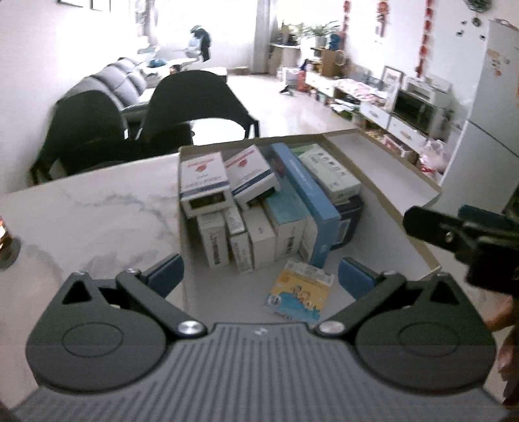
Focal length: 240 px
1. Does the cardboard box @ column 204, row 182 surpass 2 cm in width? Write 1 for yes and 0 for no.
1
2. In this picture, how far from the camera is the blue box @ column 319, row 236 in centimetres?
25.1 cm
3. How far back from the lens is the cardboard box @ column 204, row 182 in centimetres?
25.9 cm
